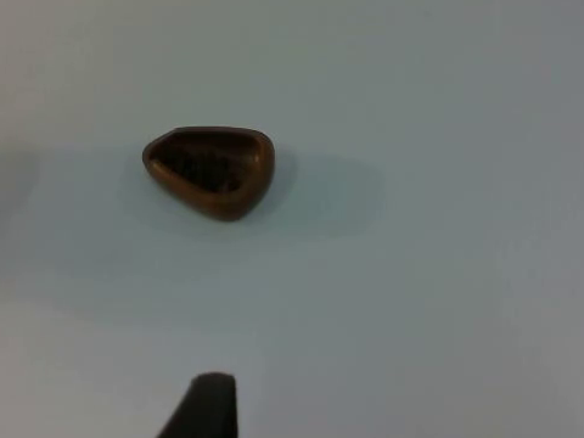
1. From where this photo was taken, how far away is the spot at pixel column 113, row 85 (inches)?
Roughly 23.9 inches
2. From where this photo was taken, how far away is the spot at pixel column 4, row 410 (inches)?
Roughly 16.6 inches
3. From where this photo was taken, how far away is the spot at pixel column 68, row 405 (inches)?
Roughly 16.6 inches
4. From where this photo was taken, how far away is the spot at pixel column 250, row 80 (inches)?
Roughly 23.9 inches
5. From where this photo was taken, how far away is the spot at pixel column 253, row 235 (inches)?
Roughly 19.7 inches
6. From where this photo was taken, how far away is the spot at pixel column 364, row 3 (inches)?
Roughly 26.6 inches
